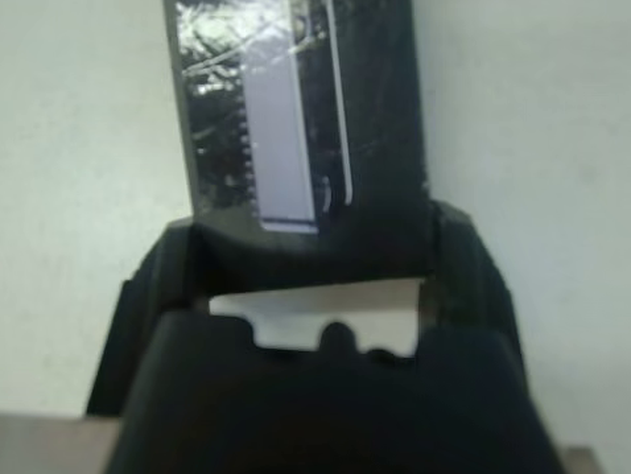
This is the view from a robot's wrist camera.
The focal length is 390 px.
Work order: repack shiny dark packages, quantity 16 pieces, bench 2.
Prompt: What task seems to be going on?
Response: Gripping a dark, box-like object

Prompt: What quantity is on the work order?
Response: The work order lists 16 pieces.

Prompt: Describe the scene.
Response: A black gripper has its two fingers on either side of a dark, box-like object with a glossy, wrinkled covering. The object has a pale printed strip and a thin light line on its face. Behind it is a plain, pale surface, and the image is somewhat blurry.

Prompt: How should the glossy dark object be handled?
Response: Hold it evenly by its two sides with gentle pressure, so it doesn't slip or get crushed.

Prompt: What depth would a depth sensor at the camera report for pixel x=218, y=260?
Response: Somewhere near 3.7 inches.

